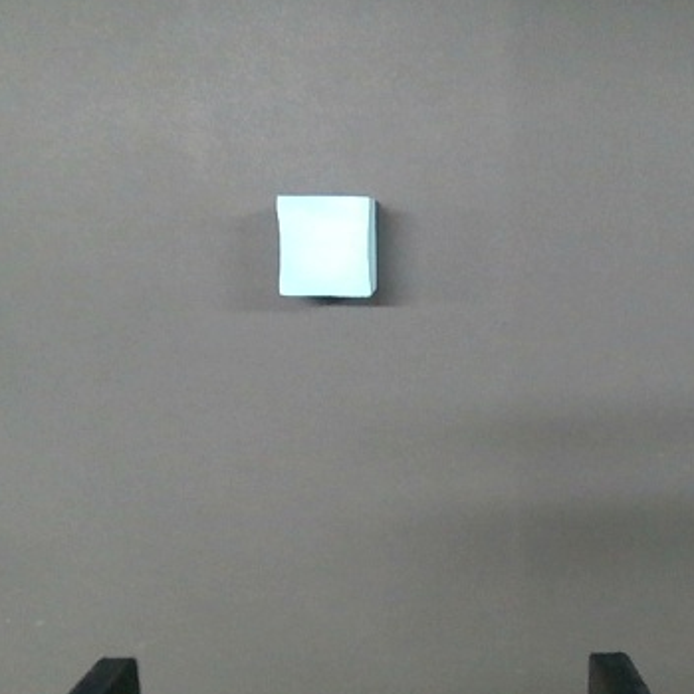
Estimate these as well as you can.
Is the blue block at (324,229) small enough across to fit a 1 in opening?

no

